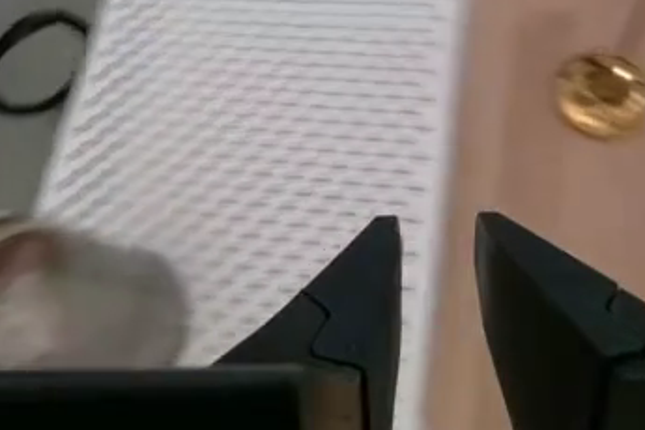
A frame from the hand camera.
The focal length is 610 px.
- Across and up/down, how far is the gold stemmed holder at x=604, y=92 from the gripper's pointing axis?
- Go 15 cm right and 7 cm down.
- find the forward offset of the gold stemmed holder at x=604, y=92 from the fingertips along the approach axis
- 31 cm from the fingertips.
